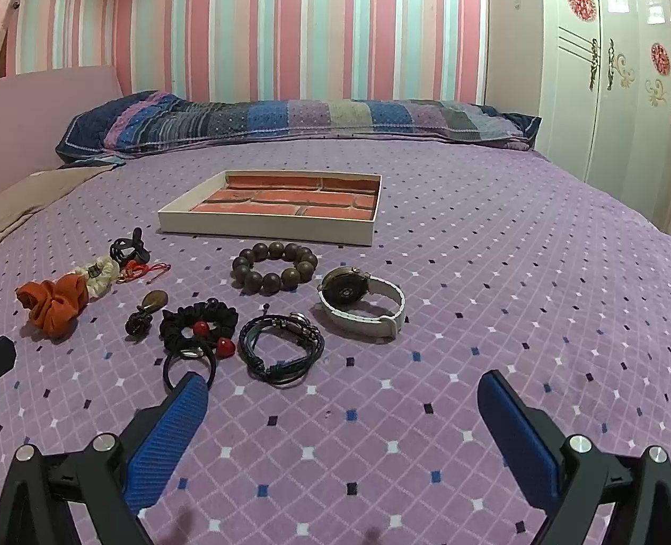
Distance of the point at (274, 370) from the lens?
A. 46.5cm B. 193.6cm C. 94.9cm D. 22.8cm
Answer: D.
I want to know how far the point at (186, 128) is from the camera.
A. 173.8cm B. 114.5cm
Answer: B.
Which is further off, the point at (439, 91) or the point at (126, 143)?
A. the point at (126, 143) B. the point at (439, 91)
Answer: B.
